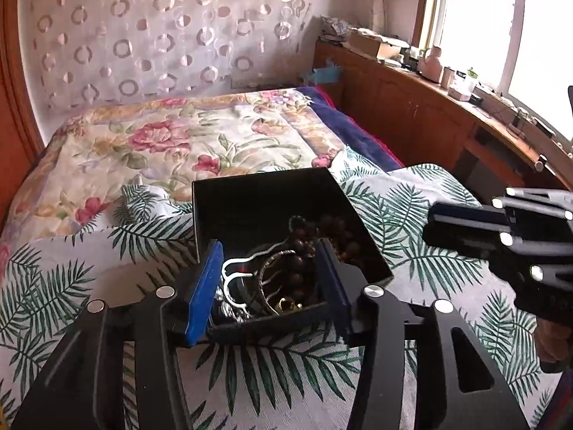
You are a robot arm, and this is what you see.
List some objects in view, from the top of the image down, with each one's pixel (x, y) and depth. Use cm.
1. cardboard box: [368, 42], 140.6 cm
2. pink vase: [432, 68], 118.9 cm
3. wooden cabinet: [359, 106], 163.5 cm
4. wooden cabinet: [390, 119], 140.3 cm
5. wooden cabinet: [436, 138], 112.1 cm
6. black open box: [245, 213], 22.7 cm

